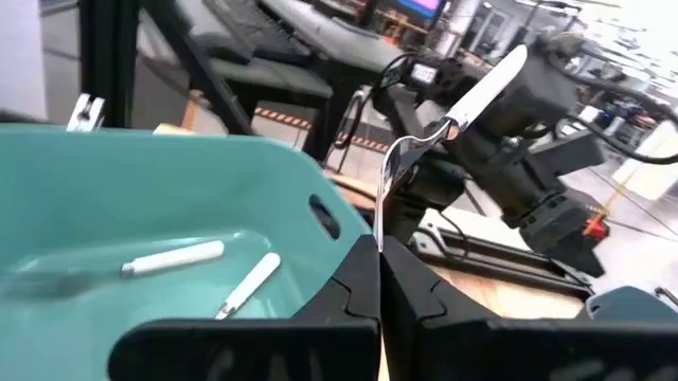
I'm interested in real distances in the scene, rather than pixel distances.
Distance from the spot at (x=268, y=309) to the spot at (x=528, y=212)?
264 mm
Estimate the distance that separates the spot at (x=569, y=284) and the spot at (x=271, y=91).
637 mm
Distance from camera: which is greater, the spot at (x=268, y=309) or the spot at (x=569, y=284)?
the spot at (x=569, y=284)
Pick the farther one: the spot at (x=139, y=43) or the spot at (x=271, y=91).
the spot at (x=271, y=91)
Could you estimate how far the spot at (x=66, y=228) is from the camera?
279 mm
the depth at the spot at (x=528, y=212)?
320 mm
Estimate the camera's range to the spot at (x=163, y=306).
291 mm
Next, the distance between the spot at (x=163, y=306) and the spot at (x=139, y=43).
237 mm
